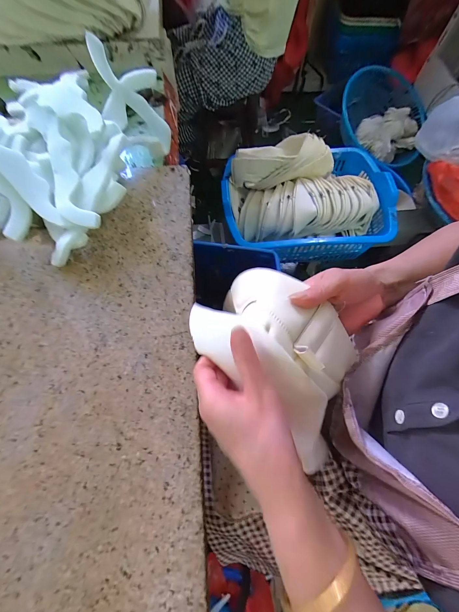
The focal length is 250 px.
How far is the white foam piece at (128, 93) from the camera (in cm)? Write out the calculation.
Edge pixels: (87, 31), (167, 154)
Actual size ~ 20.3 cm
Apparent size = sqrt((167 - 87)**2 + (154 - 31)**2) = 147 px
Distance = focal length * actual size / apparent size = 250 * 20.3 / 147 = 34.5 cm
